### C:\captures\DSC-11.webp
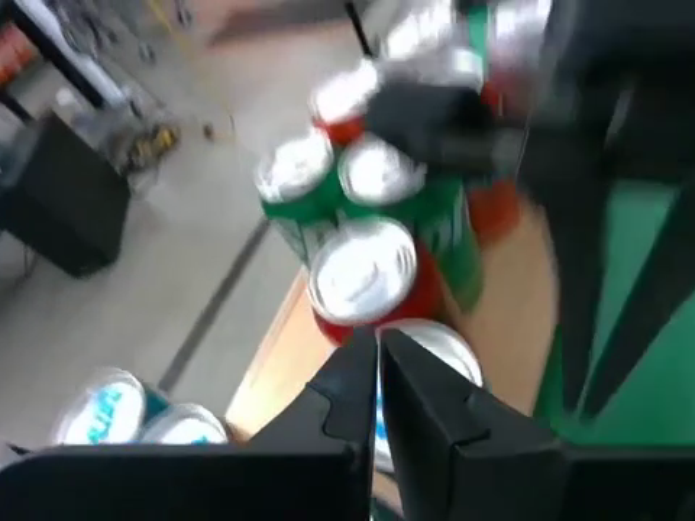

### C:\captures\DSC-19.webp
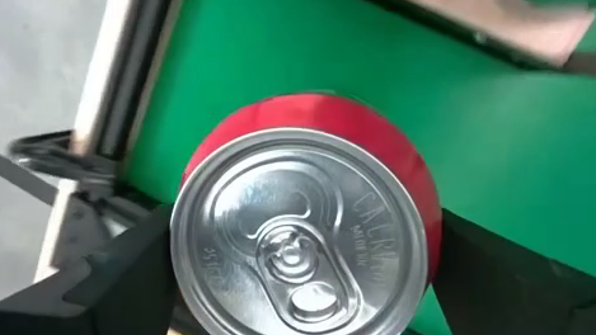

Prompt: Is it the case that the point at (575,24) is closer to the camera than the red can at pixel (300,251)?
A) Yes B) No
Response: B

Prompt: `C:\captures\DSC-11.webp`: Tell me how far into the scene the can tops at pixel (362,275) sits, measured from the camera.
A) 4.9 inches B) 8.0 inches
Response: B

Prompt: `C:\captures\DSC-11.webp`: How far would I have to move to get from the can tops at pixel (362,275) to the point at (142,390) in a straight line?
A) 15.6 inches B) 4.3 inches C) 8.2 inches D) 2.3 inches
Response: B

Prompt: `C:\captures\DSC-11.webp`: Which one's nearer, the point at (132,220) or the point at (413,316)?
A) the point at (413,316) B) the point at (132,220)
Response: A

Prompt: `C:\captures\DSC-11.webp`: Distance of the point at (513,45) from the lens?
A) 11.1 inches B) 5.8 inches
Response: A

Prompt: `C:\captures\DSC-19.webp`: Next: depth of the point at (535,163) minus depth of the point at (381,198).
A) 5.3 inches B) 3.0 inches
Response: A

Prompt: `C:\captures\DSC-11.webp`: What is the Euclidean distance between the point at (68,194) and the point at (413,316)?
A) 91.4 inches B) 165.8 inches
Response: A

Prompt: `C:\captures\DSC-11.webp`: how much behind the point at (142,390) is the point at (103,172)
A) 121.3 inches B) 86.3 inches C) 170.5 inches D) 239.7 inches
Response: B

